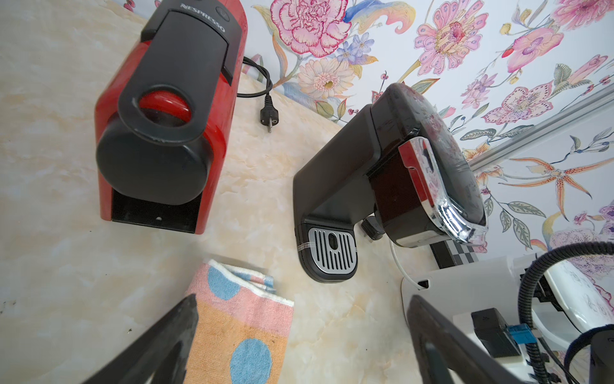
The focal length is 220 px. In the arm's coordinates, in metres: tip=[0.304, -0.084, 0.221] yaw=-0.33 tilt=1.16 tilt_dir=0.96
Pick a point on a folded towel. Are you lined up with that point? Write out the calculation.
Folded towel: pixel (240, 318)
Where the gripper would land if lowered vertically: (214, 330)
Error right in the image ≈ 0.025 m
Error up in the image ≈ 0.011 m
Image right, in the arm's axes = (cos(yaw), sin(yaw)) = (cos(-0.33), sin(-0.33)) = (0.946, -0.324)
Image up, in the arm's axes = (-sin(yaw), cos(yaw)) = (0.324, 0.946)
Move = error right × image right + error up × image up = 0.025 × (0.946, -0.324) + 0.011 × (0.324, 0.946) = (0.027, 0.002) m
New position = tip + move = (0.304, -0.084) + (0.027, 0.002) = (0.331, -0.082) m
Distance to move = √(0.027² + 0.002²) = 0.027 m
Lined up (within 0.02 m)? 0.027 ≥ 0.02, so no
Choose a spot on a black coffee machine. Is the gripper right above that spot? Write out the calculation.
Black coffee machine: pixel (382, 186)
Where the gripper would land if lowered vertically: (214, 330)
Error right in the image ≈ 0.134 m
Error up in the image ≈ 0.134 m
Image right, in the arm's axes = (cos(yaw), sin(yaw)) = (cos(-0.33), sin(-0.33)) = (0.946, -0.324)
Image up, in the arm's axes = (-sin(yaw), cos(yaw)) = (0.324, 0.946)
Move = error right × image right + error up × image up = 0.134 × (0.946, -0.324) + 0.134 × (0.324, 0.946) = (0.170, 0.083) m
New position = tip + move = (0.304, -0.084) + (0.170, 0.083) = (0.474, -0.001) m
Distance to move = √(0.170² + 0.083²) = 0.189 m
Lined up (within 0.02 m)? 0.189 ≥ 0.02, so no
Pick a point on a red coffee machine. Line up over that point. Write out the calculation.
Red coffee machine: pixel (167, 116)
Where the gripper would land if lowered vertically: (214, 330)
Error right in the image ≈ -0.082 m
Error up in the image ≈ 0.091 m
Image right, in the arm's axes = (cos(yaw), sin(yaw)) = (cos(-0.33), sin(-0.33)) = (0.946, -0.324)
Image up, in the arm's axes = (-sin(yaw), cos(yaw)) = (0.324, 0.946)
Move = error right × image right + error up × image up = -0.082 × (0.946, -0.324) + 0.091 × (0.324, 0.946) = (-0.048, 0.113) m
New position = tip + move = (0.304, -0.084) + (-0.048, 0.113) = (0.256, 0.029) m
Distance to move = √((-0.048)² + 0.113²) = 0.123 m
Lined up to begin with (within 0.02 m)? 0.123 ≥ 0.02, so no
